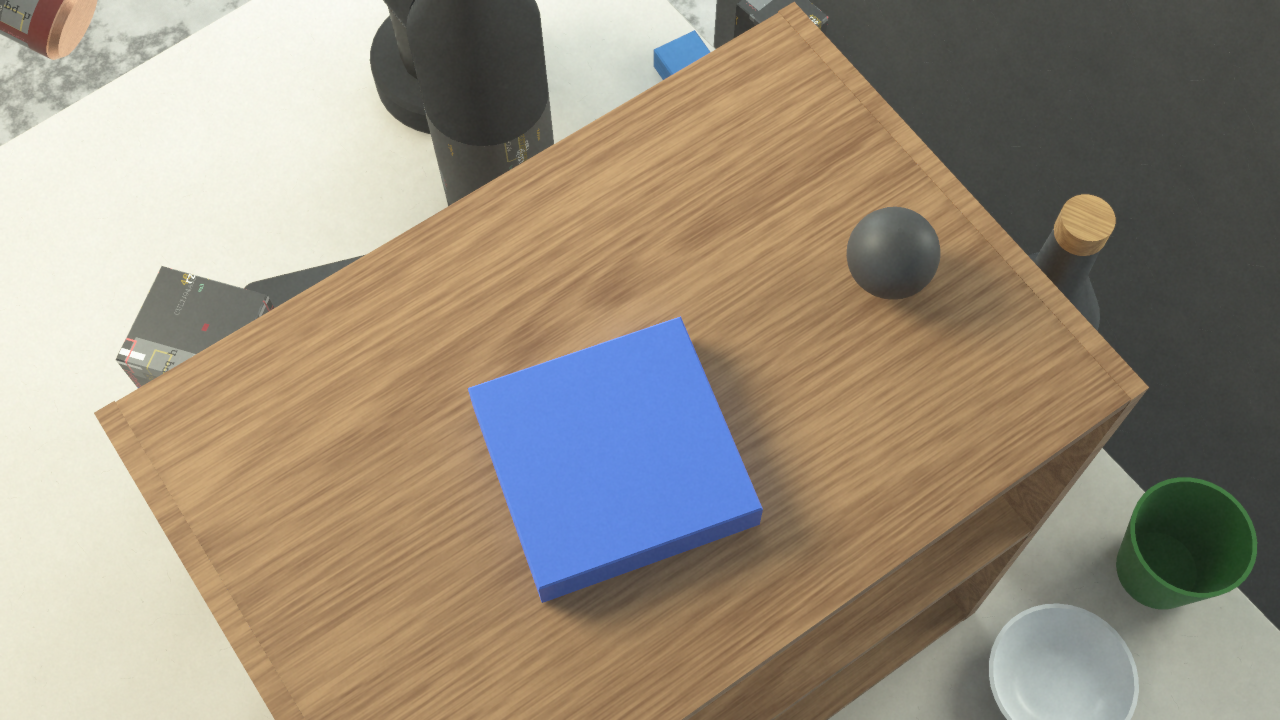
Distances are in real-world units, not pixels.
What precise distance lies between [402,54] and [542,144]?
0.186 metres

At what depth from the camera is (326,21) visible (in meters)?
1.254

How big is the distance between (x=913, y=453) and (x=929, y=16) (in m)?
0.873

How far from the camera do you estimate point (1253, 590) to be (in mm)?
1566

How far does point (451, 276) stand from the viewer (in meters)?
0.704

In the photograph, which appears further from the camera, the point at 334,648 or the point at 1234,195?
the point at 1234,195

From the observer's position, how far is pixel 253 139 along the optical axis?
1205 mm

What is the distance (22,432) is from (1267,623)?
2.980 ft

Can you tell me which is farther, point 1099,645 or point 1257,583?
point 1257,583

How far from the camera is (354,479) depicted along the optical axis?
0.662 m

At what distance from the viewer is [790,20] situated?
764 mm

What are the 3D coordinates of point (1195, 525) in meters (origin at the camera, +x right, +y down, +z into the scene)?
(0.387, 0.115, 1.034)

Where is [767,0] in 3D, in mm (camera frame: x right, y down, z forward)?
(88, -249, 1029)

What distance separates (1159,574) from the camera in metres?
1.046

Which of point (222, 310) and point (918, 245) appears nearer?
point (918, 245)

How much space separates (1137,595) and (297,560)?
0.631 meters

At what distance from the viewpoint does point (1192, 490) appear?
1006 millimetres

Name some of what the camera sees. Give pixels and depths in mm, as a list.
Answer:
- ball (893, 253): 663 mm
- cup (1185, 544): 1053 mm
